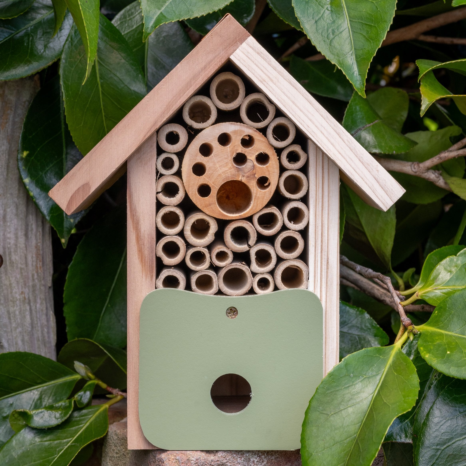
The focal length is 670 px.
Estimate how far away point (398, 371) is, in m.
0.309
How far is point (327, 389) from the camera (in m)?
0.305
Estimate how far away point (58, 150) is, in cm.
38.4
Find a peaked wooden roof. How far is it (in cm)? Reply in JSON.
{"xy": [188, 84], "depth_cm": 30.9}
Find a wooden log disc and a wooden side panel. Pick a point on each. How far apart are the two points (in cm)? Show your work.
Wooden log disc: at (230, 171), depth: about 31.7 cm
Wooden side panel: at (139, 265), depth: about 32.1 cm
Offset across the image: about 6.3 cm
Depth offset = 32.1 - 31.7 = 0.4 cm
Straight-line distance = sqrt(offset across the image^2 + depth offset^2) = sqrt(6.3^2 + 0.4^2) = 6.3 cm
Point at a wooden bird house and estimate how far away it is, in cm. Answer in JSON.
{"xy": [229, 246], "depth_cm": 32.1}
